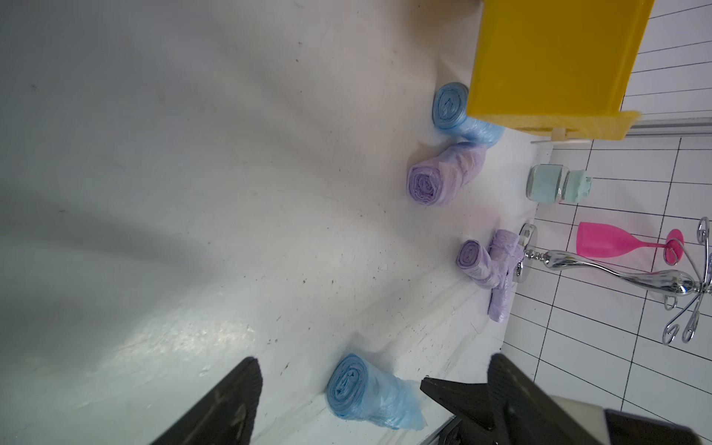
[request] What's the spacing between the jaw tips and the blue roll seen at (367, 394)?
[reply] 0.111 m
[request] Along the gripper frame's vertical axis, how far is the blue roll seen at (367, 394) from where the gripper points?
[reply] 0.100 m down
